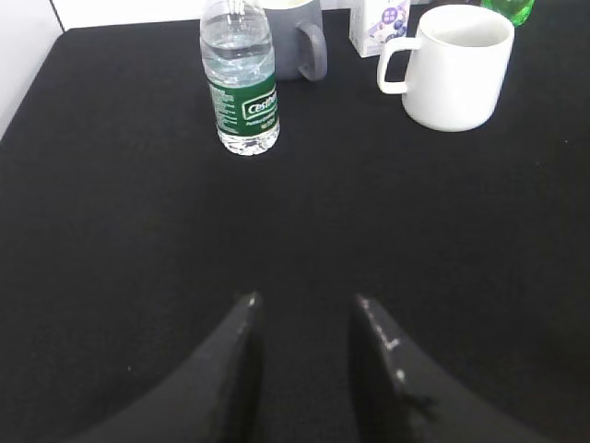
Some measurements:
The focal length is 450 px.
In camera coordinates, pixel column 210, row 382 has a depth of 7.4 cm.
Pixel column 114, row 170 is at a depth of 40.7 cm.
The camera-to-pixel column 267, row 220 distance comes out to 36.3 cm.
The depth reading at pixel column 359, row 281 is 32.3 cm.
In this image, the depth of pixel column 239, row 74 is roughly 35.6 cm.
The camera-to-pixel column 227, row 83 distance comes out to 36.1 cm.
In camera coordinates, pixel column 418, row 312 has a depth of 30.6 cm.
